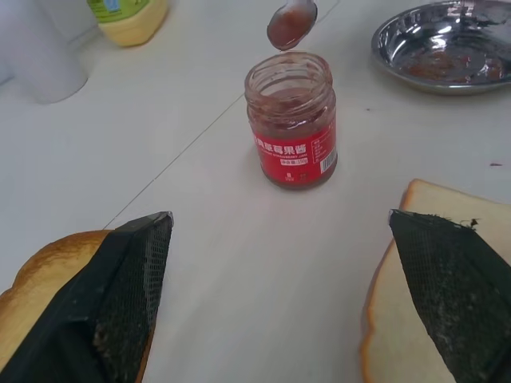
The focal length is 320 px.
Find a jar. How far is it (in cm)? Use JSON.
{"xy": [306, 108], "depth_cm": 17.7}
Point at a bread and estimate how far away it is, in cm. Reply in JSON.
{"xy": [400, 354], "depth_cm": 14.2}
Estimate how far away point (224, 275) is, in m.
0.202
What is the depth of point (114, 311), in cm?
6.1
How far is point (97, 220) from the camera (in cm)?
26.0
